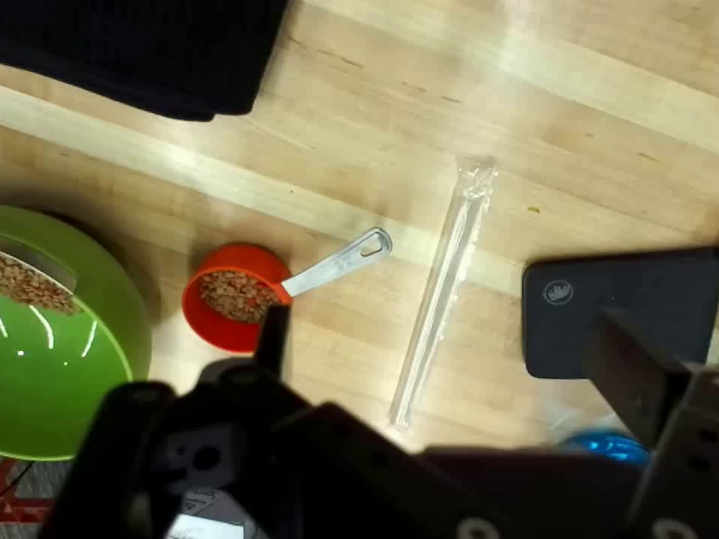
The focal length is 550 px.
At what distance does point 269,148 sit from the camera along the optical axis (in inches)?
13.41

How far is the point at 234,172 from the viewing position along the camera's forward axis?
1.152ft

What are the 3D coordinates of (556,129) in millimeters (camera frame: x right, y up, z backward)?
(113, 81, -320)

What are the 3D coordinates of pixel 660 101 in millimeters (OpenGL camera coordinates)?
(166, 93, -308)

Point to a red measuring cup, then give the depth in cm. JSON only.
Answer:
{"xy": [244, 257], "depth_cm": 36.3}

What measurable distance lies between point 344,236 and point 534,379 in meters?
0.19

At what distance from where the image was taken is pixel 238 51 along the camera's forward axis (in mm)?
286

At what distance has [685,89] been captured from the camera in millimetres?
304

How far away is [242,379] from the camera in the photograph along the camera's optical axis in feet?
0.38

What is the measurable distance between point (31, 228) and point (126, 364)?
0.10m

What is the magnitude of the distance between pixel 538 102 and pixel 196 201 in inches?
8.70

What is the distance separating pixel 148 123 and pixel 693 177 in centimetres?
32.9

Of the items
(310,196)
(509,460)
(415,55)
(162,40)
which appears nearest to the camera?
(509,460)

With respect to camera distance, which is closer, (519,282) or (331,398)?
(519,282)

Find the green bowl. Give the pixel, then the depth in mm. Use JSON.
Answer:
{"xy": [13, 367], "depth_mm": 436}

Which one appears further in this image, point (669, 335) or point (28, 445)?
point (28, 445)

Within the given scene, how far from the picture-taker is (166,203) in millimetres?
366

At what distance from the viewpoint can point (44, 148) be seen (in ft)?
1.15

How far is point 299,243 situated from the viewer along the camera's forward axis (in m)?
0.38
